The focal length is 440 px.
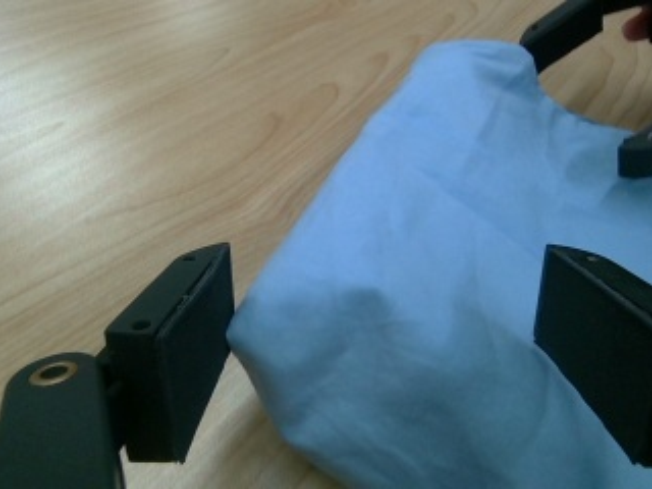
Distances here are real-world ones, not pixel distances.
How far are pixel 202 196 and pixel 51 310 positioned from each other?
0.214 feet

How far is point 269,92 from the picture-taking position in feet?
0.745

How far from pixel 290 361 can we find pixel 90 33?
243 millimetres

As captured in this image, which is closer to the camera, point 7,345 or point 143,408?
point 143,408

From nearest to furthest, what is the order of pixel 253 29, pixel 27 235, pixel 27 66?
1. pixel 27 235
2. pixel 27 66
3. pixel 253 29

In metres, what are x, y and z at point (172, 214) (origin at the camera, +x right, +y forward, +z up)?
(-0.058, 0.170, 0.011)

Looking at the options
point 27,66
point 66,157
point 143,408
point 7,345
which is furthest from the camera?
point 27,66

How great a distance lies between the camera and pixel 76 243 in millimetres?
158

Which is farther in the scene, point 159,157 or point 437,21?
point 437,21

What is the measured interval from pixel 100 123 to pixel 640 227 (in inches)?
9.10

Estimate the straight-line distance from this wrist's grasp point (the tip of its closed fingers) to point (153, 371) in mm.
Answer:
62

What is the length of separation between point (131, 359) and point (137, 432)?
0.013 metres

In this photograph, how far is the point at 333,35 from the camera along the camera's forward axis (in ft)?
0.891

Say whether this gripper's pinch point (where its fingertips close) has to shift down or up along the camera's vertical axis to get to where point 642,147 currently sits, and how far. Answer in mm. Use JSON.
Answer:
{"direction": "up", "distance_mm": 43}

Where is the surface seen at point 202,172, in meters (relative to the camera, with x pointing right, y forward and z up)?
(-0.051, 0.186, 0.030)

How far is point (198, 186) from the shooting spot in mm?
180

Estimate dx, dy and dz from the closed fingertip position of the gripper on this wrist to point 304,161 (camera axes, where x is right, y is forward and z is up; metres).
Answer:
(-0.024, 0.083, 0.044)

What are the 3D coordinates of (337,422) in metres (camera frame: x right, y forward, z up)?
(0.002, 0.087, -0.035)

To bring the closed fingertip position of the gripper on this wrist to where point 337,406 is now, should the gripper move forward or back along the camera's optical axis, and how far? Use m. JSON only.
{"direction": "back", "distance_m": 0.025}

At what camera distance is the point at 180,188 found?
179 mm

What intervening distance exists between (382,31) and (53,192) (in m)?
0.212

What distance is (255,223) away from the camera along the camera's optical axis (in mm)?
171

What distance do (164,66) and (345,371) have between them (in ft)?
0.675

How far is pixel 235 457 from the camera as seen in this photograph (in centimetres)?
11.9

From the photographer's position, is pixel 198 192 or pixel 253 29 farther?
pixel 253 29

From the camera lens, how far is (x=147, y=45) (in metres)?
0.244

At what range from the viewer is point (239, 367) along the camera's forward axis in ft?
0.434
